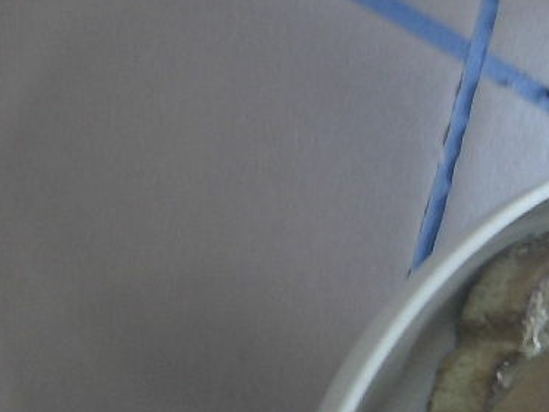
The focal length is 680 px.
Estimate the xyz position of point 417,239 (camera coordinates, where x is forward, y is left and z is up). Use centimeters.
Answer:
(29.5, -6.0, -1.5)

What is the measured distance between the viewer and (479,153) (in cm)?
31.0

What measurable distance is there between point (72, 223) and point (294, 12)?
0.11 m

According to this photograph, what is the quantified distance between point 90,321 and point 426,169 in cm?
15.4

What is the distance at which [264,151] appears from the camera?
0.26m

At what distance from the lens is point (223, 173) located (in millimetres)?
247

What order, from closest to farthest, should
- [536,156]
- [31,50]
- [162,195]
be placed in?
[31,50]
[162,195]
[536,156]

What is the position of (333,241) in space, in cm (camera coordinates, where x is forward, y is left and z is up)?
(27.3, -2.3, -1.4)

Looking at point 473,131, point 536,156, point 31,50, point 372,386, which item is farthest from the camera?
point 536,156

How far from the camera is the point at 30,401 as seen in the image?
0.701 ft

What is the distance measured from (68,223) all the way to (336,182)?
107 mm

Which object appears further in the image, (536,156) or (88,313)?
(536,156)

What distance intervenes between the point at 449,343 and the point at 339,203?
103mm

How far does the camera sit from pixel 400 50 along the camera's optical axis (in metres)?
0.28

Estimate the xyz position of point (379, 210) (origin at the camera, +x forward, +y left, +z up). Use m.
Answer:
(0.283, -0.043, -0.002)

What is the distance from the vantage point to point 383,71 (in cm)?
28.1

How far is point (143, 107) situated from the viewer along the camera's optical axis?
0.753ft

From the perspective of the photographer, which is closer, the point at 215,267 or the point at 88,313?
the point at 88,313

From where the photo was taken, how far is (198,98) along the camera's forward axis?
0.787 feet

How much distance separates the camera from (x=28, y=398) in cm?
21.3

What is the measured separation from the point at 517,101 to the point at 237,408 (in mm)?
186

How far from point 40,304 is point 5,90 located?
0.223 feet
